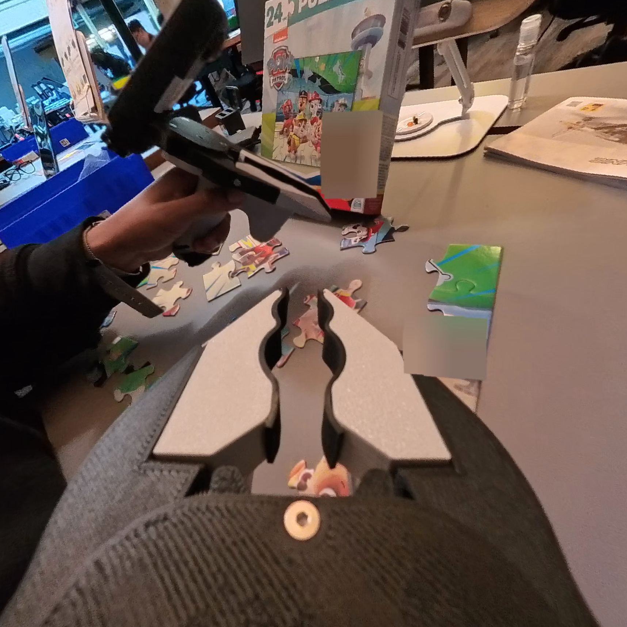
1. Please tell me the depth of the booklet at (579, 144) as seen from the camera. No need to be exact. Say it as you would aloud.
Thirty-one centimetres.
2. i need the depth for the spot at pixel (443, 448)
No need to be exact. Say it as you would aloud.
Seven centimetres.
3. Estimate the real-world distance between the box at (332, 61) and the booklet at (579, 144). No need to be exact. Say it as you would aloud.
Twenty-six centimetres.
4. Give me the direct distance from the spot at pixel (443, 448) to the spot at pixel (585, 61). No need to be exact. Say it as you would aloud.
Two hundred forty-four centimetres.
